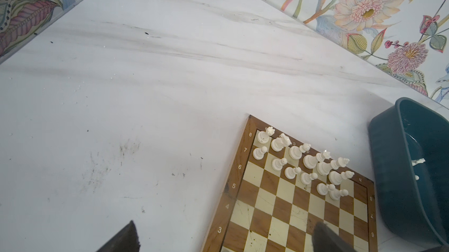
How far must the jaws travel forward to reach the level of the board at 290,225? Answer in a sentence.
For the fingertips to be even with the board at 290,225, the arm must advance 9.3 cm.
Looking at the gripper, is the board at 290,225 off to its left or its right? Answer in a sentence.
To center on the board at 290,225, the arm must translate right.
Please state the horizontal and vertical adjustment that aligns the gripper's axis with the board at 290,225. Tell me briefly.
The gripper should go 8.5 cm right and 11.7 cm down.
